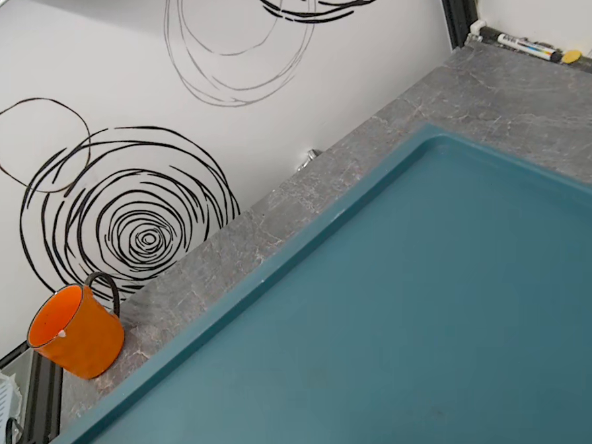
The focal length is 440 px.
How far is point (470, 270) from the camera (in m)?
0.140
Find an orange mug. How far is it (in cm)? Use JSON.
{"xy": [77, 332], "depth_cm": 52.8}
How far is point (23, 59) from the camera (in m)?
0.519
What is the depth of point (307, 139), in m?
0.671
